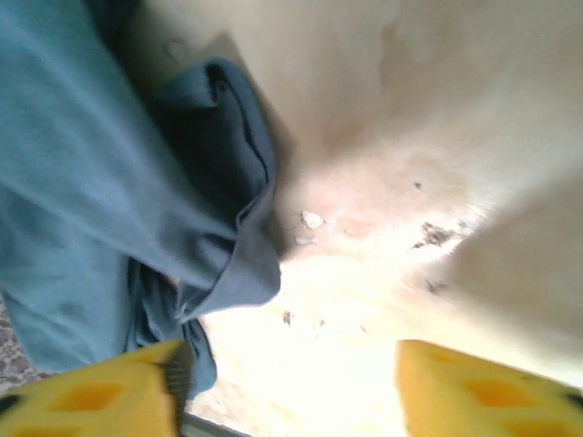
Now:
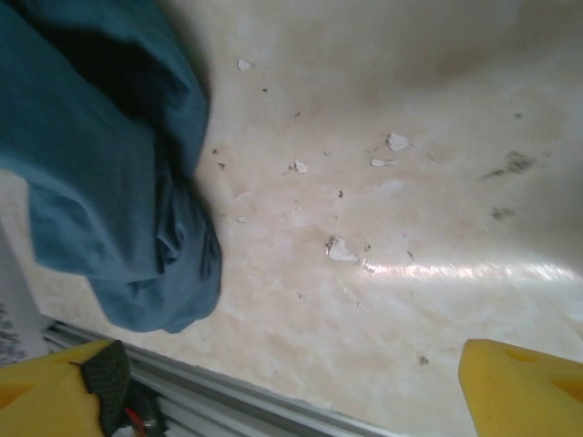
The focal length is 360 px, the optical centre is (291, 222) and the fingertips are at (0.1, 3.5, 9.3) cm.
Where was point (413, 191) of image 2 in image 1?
[342, 267]
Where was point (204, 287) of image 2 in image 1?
[198, 363]
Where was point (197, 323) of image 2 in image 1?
[206, 390]
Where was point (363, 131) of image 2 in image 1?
[279, 210]
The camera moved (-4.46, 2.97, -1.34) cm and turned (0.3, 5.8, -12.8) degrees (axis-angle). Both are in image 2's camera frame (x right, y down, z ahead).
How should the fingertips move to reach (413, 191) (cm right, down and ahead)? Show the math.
In image 1: (342, 267)
Lens distortion: small
Corrected for the turn = (342, 267) rotated by (-0.3, -5.8, 12.8) degrees = (294, 275)
Disparity in x = 294 - 413 = -119 px
Pixels from centre = 294 - 291 = 3 px
Depth = (focal length × move right - pixels from centre × move ahead) / disparity = (360 × (-4.46) - 3 × (-1.34)) / (-119) = (-1605.6 - (-4.02)) / (-119) = -1601.58 / (-119) = 13.5 cm
Right of the camera = (x - centre x) × depth / focal length = (413 - 291) × 13.5 / 360 = 4.6 cm
Down from the camera = (y - centre y) × depth / focal length = (191 - 222) × 13.5 / 360 = -1.2 cm
Offset = (right, down, depth) - fingertips = (4.6, -1.2, 13.5) - (0.1, 3.5, 9.3) = (4.5, -4.7, 4.2) cm
Is that point where the fingertips would close? no
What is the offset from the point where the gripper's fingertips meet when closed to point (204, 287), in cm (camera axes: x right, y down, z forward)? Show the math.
In image 1: (198, 363)
Lens distortion: small
Corrected for the turn = (198, 363) rotated by (-0.3, -5.8, 12.8) degrees = (127, 341)
Disparity in x = 127 - 204 = -77 px
Pixels from centre = 127 - 291 = -164 px
Depth = (focal length × move right - pixels from centre × move ahead) / disparity = (360 × (-4.46) - (-164) × (-1.34)) / (-77) = (-1605.6 - 219.76) / (-77) = -1825.36 / (-77) = 23.7 cm
Right of the camera = (x - centre x) × depth / focal length = (204 - 291) × 23.7 / 360 = -5.7 cm
Down from the camera = (y - centre y) × depth / focal length = (287 - 222) × 23.7 / 360 = 4.3 cm
Offset = (right, down, depth) - fingertips = (-5.7, 4.3, 23.7) - (0.1, 3.5, 9.3) = (-5.8, 0.8, 14.4) cm
Is that point where the fingertips would close? no
